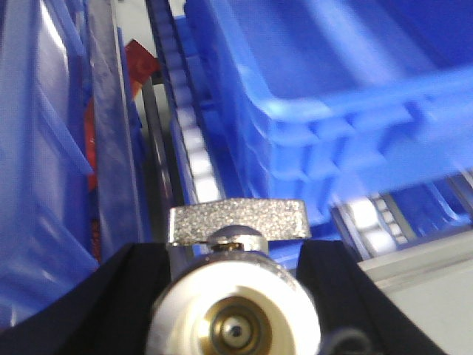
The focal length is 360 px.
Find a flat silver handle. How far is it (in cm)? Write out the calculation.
Pixel: (234, 219)
Edge pixels: (169, 223), (306, 217)
Apparent size = sqrt((306 - 169)^2 + (223 - 217)^2) = 137 px
Physical size: about 4.7 cm
Distance from the camera = focal length * physical size / apparent size = 360 * 4.7 / 137 = 12.4 cm
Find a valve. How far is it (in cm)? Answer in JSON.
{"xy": [234, 318], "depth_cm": 8.5}
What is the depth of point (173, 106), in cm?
45.7
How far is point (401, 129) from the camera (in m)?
0.257
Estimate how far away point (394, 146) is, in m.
0.283
